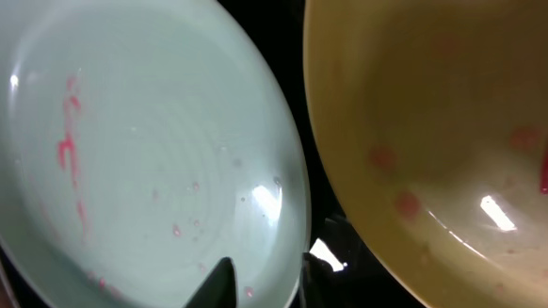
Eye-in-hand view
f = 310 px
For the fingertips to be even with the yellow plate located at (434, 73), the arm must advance 0.020 meters.
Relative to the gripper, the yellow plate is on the right.
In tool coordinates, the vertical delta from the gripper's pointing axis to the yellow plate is 0.059 meters up.
